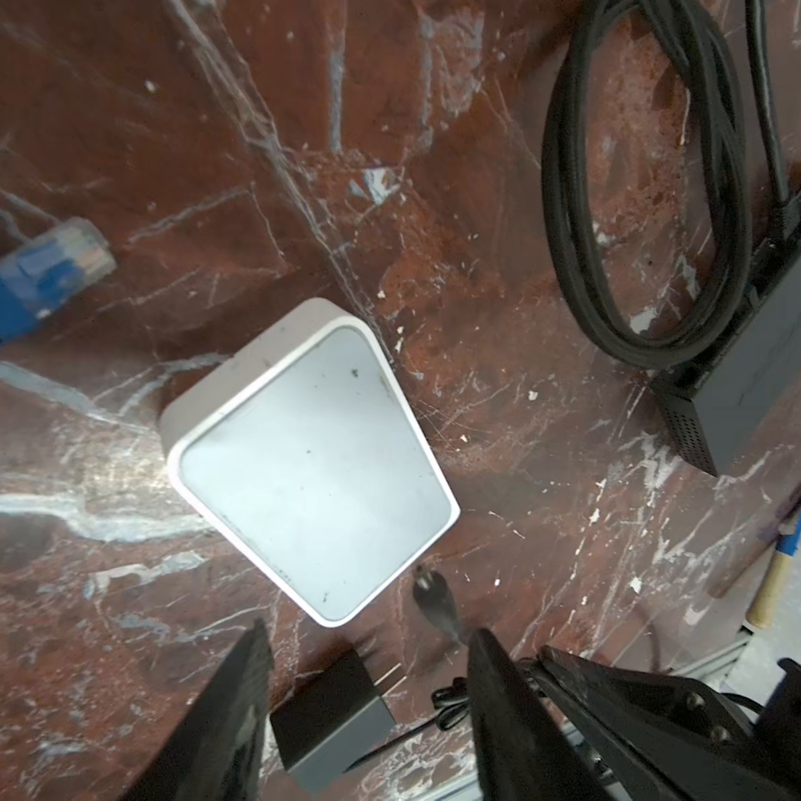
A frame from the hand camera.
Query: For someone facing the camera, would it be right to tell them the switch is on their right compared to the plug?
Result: Yes
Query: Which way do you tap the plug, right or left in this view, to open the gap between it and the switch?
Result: Right
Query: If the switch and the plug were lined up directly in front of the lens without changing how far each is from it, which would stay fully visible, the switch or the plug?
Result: The switch
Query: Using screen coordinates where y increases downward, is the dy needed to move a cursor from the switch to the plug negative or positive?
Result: Positive
